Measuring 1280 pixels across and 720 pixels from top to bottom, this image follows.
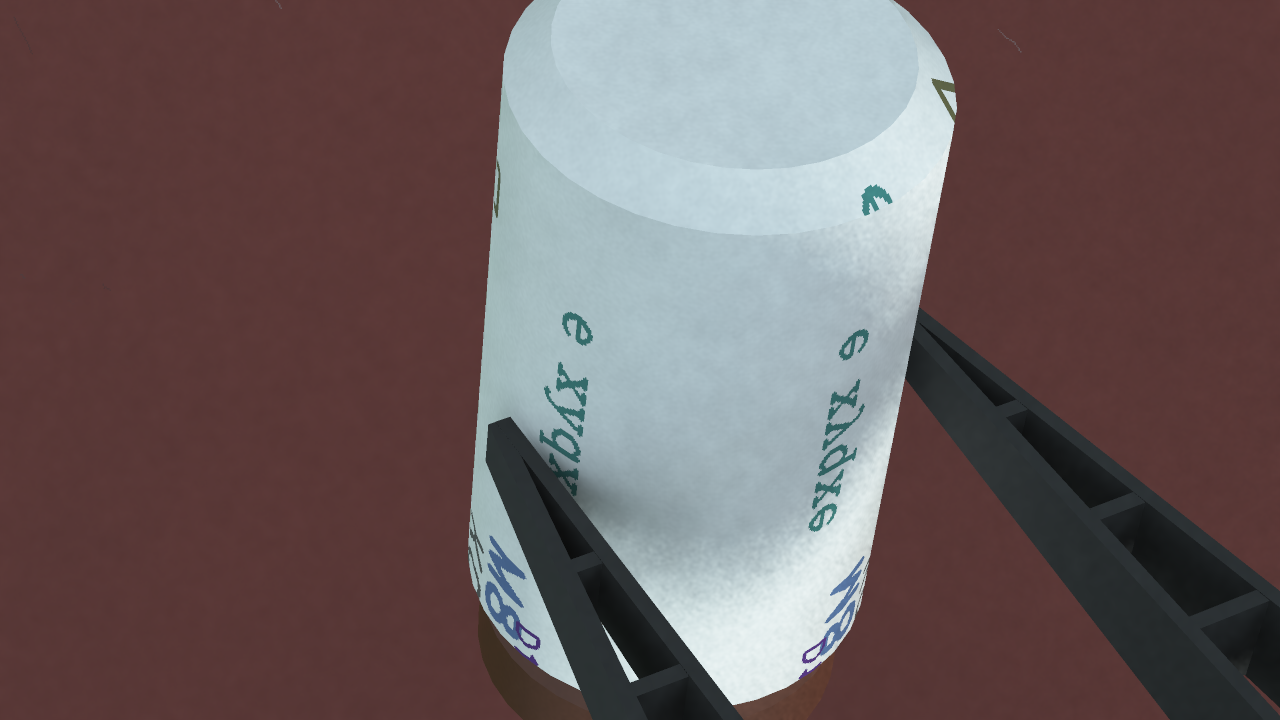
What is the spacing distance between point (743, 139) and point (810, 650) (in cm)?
9.8

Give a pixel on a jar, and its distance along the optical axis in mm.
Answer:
(706, 318), 452 mm

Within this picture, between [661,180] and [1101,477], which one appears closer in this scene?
[661,180]

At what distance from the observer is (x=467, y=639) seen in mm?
781

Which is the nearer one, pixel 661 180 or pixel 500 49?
pixel 661 180

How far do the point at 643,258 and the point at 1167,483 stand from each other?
0.36 metres

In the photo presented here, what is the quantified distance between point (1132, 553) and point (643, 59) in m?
0.10

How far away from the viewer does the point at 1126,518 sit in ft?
1.58

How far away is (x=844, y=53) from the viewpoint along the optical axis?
0.46 m

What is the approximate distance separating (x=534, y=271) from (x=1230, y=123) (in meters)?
0.38

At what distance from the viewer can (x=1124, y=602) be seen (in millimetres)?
473

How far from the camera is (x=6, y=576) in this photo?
2.574 feet

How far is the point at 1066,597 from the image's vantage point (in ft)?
2.57

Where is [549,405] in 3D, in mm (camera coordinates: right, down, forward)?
(-13, 6, 475)

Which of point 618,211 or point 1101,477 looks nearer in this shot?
point 618,211

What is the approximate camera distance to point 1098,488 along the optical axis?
488 mm

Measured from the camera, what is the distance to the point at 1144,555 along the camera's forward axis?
486 millimetres

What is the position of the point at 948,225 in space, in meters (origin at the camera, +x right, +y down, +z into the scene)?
(0.072, -0.031, 0.799)
